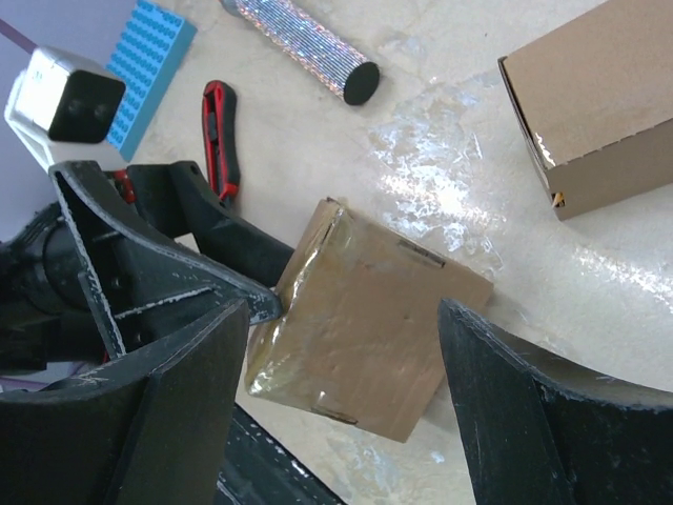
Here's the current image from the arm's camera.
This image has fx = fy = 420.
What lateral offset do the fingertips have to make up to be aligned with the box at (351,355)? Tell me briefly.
Close to 5mm right.

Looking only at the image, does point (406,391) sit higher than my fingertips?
No.

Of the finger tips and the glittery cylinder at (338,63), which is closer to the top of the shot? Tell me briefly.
The glittery cylinder at (338,63) is nearer the top of the shot than the finger tips.

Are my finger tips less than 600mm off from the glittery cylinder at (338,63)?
Yes.

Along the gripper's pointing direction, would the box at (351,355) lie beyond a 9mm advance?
Yes.

